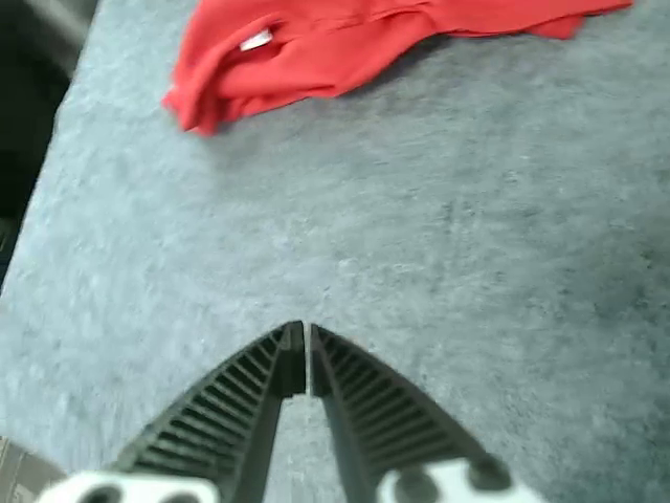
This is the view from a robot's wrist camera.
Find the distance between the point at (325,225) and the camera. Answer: Maybe 31.4 centimeters.
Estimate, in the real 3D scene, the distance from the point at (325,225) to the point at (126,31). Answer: About 28.7 centimeters.
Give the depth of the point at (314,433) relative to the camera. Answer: It's 28.7 centimeters away.
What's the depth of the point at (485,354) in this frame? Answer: Close to 25.9 centimeters.
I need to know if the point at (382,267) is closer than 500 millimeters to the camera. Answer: yes
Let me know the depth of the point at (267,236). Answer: It's about 32.9 centimeters away.
